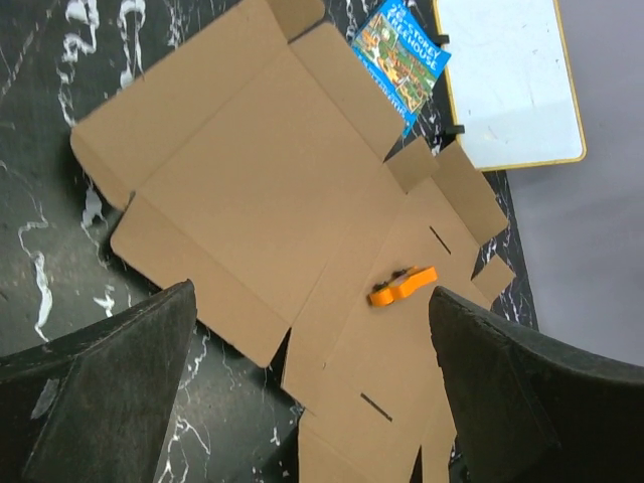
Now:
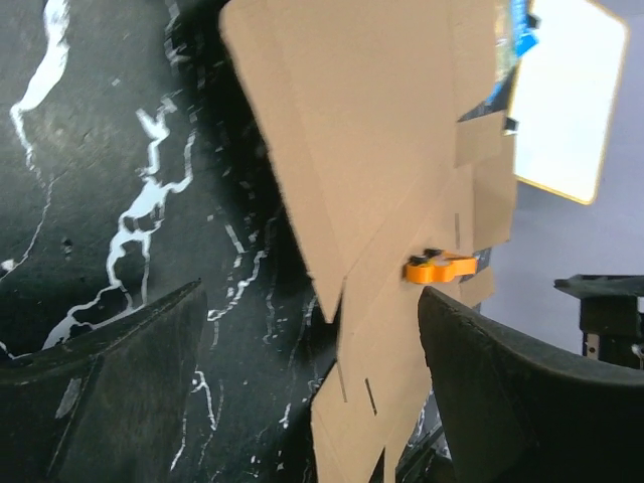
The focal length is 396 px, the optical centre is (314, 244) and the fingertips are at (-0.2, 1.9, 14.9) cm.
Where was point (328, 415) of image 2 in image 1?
[322, 429]
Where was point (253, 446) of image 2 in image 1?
[249, 461]
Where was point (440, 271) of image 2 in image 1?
[396, 290]
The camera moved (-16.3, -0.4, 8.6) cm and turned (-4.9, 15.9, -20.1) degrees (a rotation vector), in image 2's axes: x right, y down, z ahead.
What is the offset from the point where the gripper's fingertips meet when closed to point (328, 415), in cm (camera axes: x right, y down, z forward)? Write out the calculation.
Match in image 1: (322, 429)
Lens distortion: small
Without the rotation = (322, 429) rotated by (4.9, -15.9, 20.1) degrees = (153, 371)
Shift in x = 153 − 328 = -175 px
Pixels from centre = 153 − 314 = -161 px
Depth = (focal length × move right − pixels from centre × move ahead) ÷ shift = (396 × (-16.3) − (-161) × 8.6) ÷ (-175) = (-6454.8 − (-1384.6)) ÷ (-175) = -5070.2 ÷ (-175) = 29.0 cm
Right of the camera = (x − centre x) × depth ÷ focal length = (328 − 314) × 29.0 ÷ 396 = 1.0 cm
Down from the camera = (y − centre y) × depth ÷ focal length = (415 − 244) × 29.0 ÷ 396 = 12.5 cm
From the fingertips = (right, down, depth) − fingertips = (1.0, 12.5, 29.0) − (-0.2, 1.9, 14.9) = (1.2, 10.6, 14.1) cm
Between the fingers? no
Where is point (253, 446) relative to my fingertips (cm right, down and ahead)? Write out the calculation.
Match in image 1: (249, 461)
Lens distortion: small
Without the rotation = (249, 461) rotated by (4.9, -15.9, 20.1) degrees = (62, 384)
Shift in x = 62 − 253 = -191 px
Pixels from centre = 62 − 314 = -252 px
Depth = (focal length × move right − pixels from centre × move ahead) ÷ shift = (396 × (-16.3) − (-252) × 8.6) ÷ (-191) = (-6454.8 − (-2167.2)) ÷ (-191) = -4287.6 ÷ (-191) = 22.4 cm
Right of the camera ≈ -3.5 cm
Down from the camera ≈ 11.6 cm
From the fingertips = (right, down, depth) − fingertips = (-3.5, 11.6, 22.4) − (-0.2, 1.9, 14.9) = (-3.3, 9.7, 7.5) cm
Between the fingers? no
